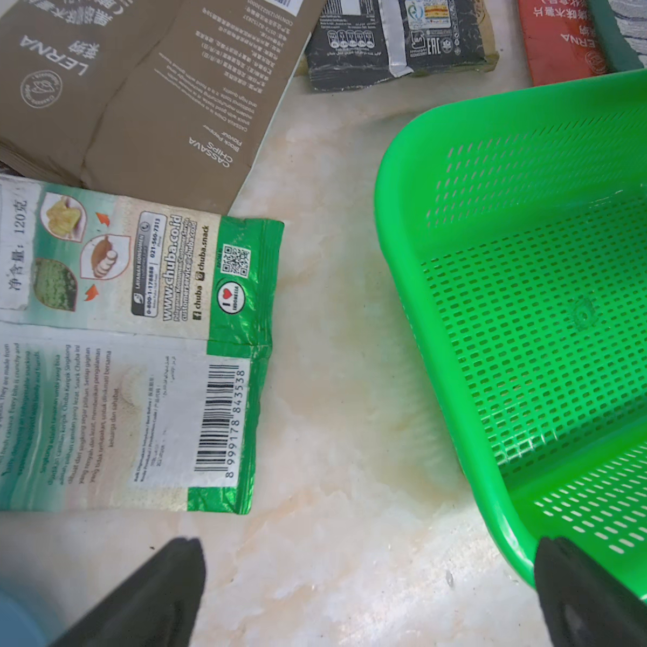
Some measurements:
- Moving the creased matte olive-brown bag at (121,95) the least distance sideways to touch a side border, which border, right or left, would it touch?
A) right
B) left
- B
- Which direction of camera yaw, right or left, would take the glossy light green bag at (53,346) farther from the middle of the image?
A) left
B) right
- B
